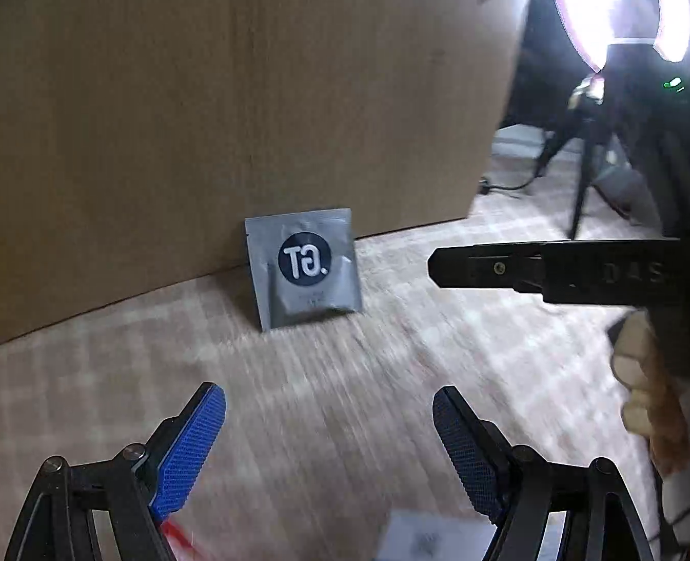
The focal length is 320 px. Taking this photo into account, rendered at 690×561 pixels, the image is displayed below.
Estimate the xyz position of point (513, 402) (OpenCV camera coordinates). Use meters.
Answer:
(0.136, 0.095, 0.214)

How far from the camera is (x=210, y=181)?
0.18m

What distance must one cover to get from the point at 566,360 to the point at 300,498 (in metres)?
0.26

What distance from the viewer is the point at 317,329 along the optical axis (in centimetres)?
22.2

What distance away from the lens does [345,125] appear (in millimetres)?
193

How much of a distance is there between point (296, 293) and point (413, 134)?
5.89 inches

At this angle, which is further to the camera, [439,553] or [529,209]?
[529,209]

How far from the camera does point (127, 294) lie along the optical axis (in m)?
0.20

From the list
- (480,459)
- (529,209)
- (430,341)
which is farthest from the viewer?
(529,209)

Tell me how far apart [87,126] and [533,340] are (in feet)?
1.19

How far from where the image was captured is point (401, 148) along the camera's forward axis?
22.6 cm

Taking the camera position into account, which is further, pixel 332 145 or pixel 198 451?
pixel 332 145

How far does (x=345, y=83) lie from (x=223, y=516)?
0.28 metres

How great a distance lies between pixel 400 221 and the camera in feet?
0.92

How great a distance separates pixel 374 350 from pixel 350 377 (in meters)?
0.03

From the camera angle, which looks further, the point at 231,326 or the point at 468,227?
the point at 468,227

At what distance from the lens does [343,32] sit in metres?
0.14

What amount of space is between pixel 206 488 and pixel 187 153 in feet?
0.66

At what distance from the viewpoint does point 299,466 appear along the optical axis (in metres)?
0.17

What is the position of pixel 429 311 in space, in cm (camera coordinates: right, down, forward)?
(6.7, 2.4, 24.6)

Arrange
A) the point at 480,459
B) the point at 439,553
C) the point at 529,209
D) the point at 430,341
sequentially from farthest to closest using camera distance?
the point at 529,209, the point at 430,341, the point at 439,553, the point at 480,459

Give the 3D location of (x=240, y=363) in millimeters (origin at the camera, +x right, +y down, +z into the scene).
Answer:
(-69, 55, 198)

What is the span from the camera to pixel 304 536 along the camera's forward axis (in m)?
0.14
